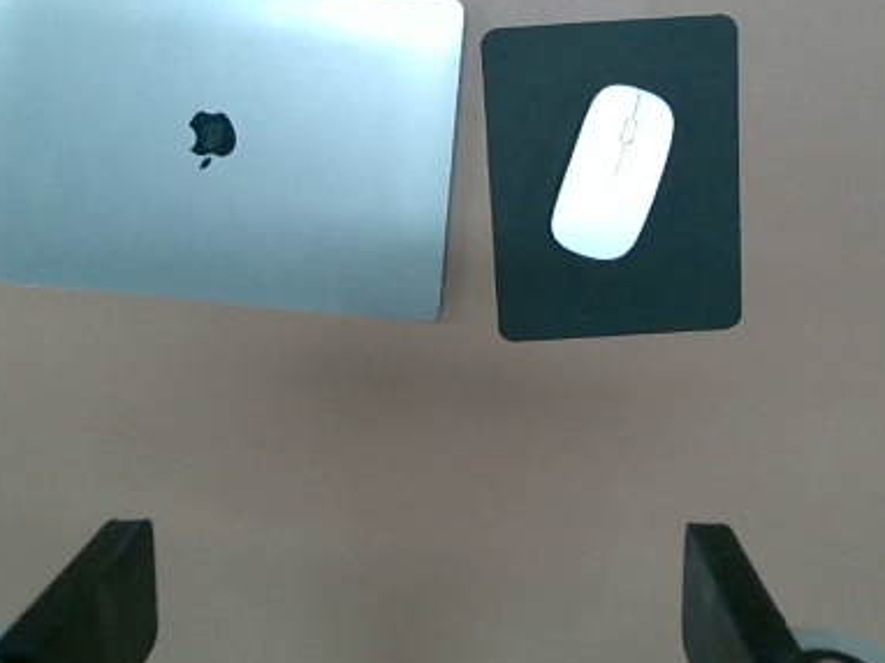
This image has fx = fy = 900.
the mouse seen at [617, 165] grasp width ... 5.9 centimetres
real length of the mouse seen at [617, 165] ... 11.3 centimetres
